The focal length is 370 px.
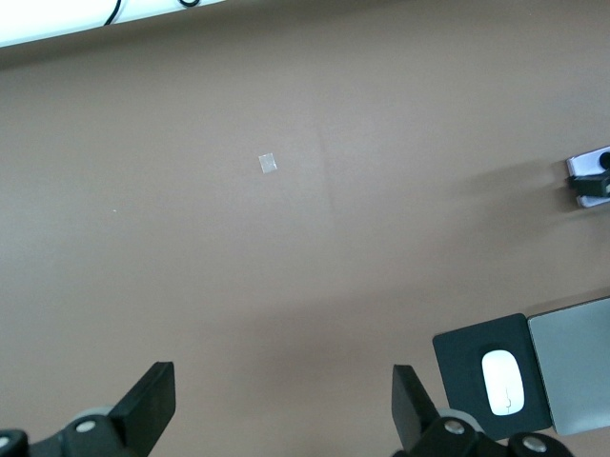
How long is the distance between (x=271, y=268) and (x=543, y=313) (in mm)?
469

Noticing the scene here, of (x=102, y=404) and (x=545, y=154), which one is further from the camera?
(x=102, y=404)

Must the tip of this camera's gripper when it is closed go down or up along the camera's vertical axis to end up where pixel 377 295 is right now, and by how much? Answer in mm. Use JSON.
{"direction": "down", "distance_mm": 45}

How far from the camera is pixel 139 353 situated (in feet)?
2.124

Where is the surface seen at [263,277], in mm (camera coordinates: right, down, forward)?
(-76, 77, 635)

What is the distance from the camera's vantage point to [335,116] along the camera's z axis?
61.9 centimetres

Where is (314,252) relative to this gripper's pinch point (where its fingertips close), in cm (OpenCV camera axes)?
(2.1, -2.8, 46.7)

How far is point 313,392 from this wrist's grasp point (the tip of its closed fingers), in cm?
52.5

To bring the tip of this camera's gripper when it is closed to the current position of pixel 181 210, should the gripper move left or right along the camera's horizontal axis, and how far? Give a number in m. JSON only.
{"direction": "left", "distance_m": 0.207}

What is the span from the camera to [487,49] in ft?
1.981

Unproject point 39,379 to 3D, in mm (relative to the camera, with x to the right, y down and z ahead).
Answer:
(-481, 263, 656)

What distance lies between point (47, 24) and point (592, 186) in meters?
0.897

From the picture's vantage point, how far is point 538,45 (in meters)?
0.601

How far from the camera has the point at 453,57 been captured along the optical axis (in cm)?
60.7

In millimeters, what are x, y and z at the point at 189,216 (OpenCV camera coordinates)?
(-204, -28, 634)

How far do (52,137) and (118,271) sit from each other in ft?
0.849

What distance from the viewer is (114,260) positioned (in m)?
0.641

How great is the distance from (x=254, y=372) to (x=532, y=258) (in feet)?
1.684

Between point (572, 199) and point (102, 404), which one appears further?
point (102, 404)

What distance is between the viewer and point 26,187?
2.100 feet

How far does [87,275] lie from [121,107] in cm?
29.9

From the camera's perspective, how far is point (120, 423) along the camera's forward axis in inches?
4.48

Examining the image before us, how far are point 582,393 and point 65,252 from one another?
923 millimetres

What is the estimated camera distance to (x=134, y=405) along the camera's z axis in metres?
0.117
